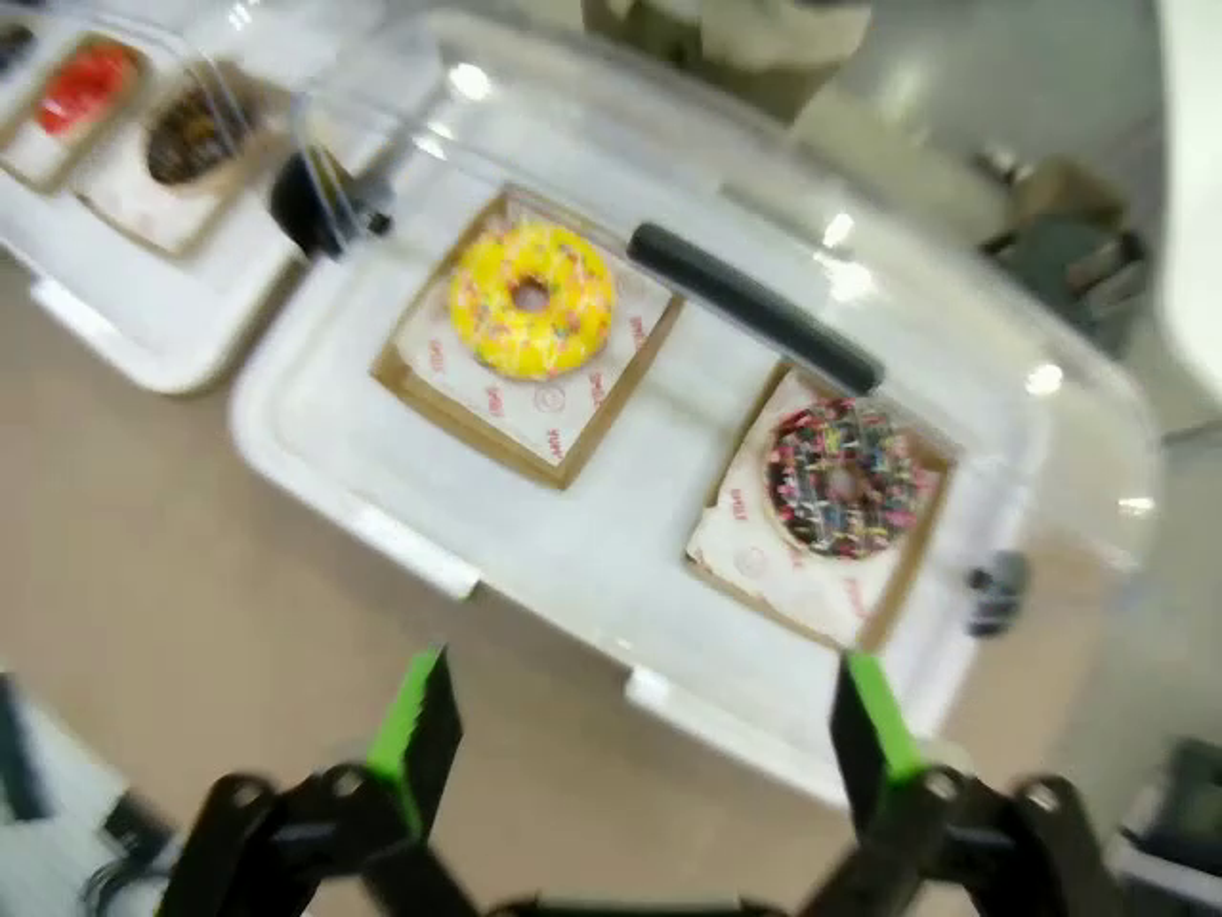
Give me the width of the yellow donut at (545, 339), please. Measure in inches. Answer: 3.7in
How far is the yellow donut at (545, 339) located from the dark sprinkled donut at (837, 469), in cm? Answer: 17.7cm
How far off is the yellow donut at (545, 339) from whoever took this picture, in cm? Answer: 37.4cm
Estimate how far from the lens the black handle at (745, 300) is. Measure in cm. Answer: 21.1cm
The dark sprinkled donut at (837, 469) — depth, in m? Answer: 0.374m
